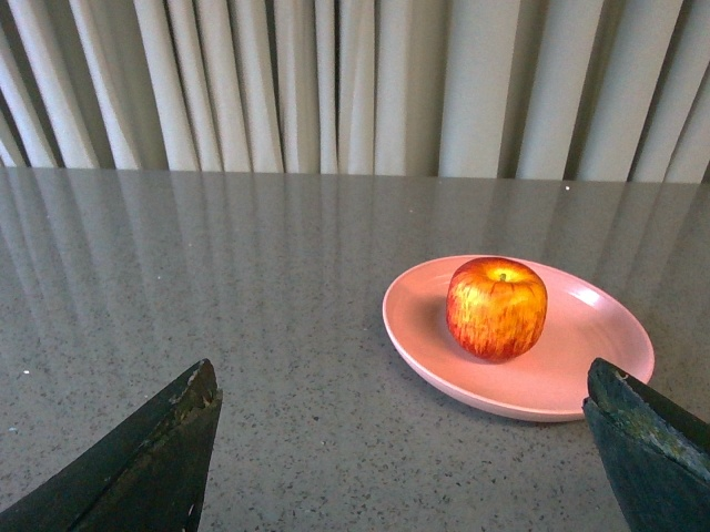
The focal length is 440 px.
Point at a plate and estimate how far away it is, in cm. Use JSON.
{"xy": [577, 371], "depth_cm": 32.0}
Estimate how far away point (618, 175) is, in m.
0.72
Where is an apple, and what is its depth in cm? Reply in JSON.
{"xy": [496, 307], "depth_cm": 29.1}
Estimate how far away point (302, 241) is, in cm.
52.0
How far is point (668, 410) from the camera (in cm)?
7.8
